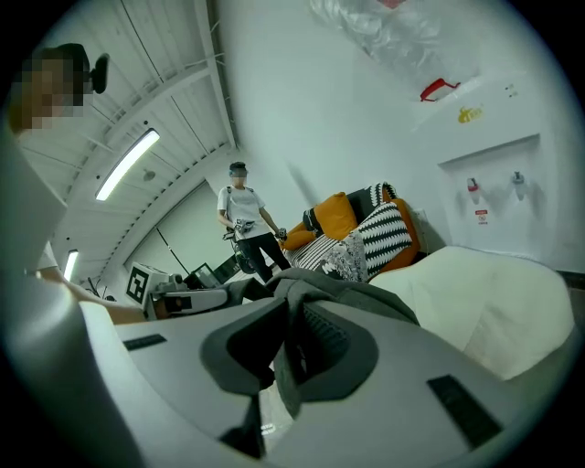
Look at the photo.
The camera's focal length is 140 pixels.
**Question:** Work out how far the surface at column 229, row 243 is from the camera's viewpoint. Roughly is fine.
**Answer:** 3.06 metres.

**Question:** Work out how far the surface at column 215, row 292 is from the camera's viewpoint. Roughly is fine.
**Answer:** 0.19 metres.

**Question:** Work out how far the surface at column 174, row 222 is from the camera's viewpoint. Roughly is fine.
**Answer:** 2.73 metres.

**Question:** Work out how far the surface at column 190, row 218 is from the camera's viewpoint. Roughly is fine.
**Answer:** 2.83 metres.

**Question:** Work out how far the surface at column 330, row 138 is from the camera's viewpoint. Roughly is fine.
**Answer:** 0.84 metres.

**Question:** Work out how far the surface at column 366, row 252 is from the camera's viewpoint. Roughly is fine.
**Answer:** 0.57 metres.

**Question:** 1 metre: is the surface at column 377, row 244 farther than that from the camera?
**Answer:** No.

